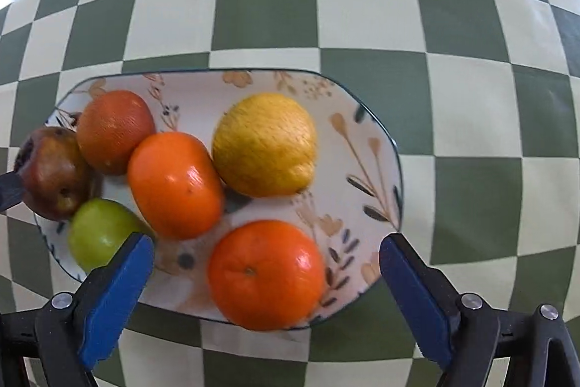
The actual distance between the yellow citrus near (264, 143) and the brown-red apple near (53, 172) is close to 130 millimetres.
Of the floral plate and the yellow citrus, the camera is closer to the yellow citrus.
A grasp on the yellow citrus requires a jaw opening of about 52 millimetres.
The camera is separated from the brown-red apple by 156 millimetres.
